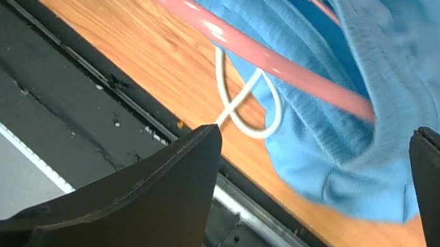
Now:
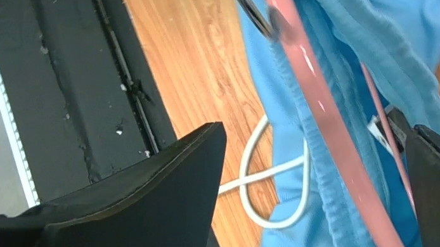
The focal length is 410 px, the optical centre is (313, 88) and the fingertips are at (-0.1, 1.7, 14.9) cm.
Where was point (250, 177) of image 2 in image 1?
[233, 102]
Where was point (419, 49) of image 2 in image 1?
out of view
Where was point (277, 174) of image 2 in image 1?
[253, 88]
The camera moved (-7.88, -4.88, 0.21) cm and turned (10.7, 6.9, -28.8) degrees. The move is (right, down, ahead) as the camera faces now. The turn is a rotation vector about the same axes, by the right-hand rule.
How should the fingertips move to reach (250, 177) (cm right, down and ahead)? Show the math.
Same point in image 1: (233, 102)
Lens distortion: small
Corrected for the turn = (233, 102) rotated by (-10.7, -6.9, 28.8) degrees = (165, 123)
Disparity in x = 165 - 250 = -85 px
Pixels from centre = 165 - 313 = -148 px
Depth = (focal length * move right - pixels from centre * move ahead) / disparity = (410 * (-7.88) - (-148) * 0.21) / (-85) = (-3230.8 - (-31.08)) / (-85) = -3199.72 / (-85) = 37.6 cm
Right of the camera = (x - centre x) * depth / focal length = (250 - 313) * 37.6 / 410 = -5.8 cm
Down from the camera = (y - centre y) * depth / focal length = (177 - 88) * 37.6 / 410 = 8.2 cm
Offset = (right, down, depth) - fingertips = (-5.8, 8.2, 37.6) - (-0.1, 1.7, 14.9) = (-5.7, 6.5, 22.7) cm
Would the fingertips close on that exact spot? no
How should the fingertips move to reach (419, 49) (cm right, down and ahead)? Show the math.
Same point in image 1: out of view, so can't triangulate
Estimated depth ~ 37.0 cm
Right of the camera = (x - centre x) * depth / focal length = (419 - 313) * 37.0 / 410 = 9.6 cm
Down from the camera = (y - centre y) * depth / focal length = (49 - 88) * 37.0 / 410 = -3.5 cm
Offset = (right, down, depth) - fingertips = (9.6, -3.5, 37.0) - (-0.1, 1.7, 14.9) = (9.7, -5.2, 22.1) cm
Would the fingertips close on that exact spot? no
